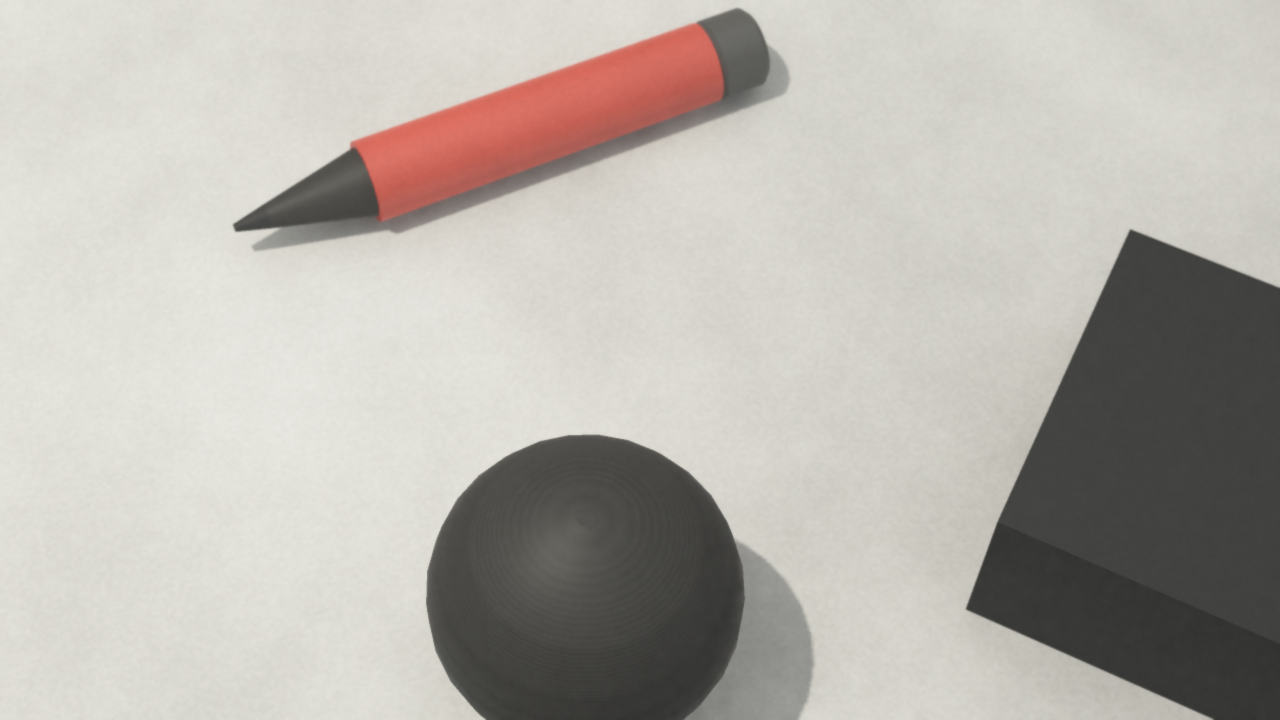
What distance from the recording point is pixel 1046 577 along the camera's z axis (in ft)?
0.865

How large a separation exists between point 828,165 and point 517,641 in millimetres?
111

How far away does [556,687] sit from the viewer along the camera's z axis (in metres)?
0.241

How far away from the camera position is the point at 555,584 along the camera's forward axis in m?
0.239

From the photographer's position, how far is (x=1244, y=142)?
32.5 centimetres

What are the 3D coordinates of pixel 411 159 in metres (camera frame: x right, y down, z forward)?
(-0.034, -0.030, 0.304)

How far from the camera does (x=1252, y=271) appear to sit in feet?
1.022

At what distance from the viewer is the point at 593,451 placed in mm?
250

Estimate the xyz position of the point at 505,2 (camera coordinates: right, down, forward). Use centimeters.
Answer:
(-2.2, -5.8, 33.7)

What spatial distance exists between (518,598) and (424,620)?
41 millimetres

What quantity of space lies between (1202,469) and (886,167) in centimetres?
7.9

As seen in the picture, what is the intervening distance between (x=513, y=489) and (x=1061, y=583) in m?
0.072

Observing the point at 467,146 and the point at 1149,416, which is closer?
the point at 1149,416

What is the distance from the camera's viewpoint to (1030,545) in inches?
10.21

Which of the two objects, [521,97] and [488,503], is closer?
[488,503]

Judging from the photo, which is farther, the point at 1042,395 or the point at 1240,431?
the point at 1042,395

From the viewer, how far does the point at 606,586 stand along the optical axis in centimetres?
23.9
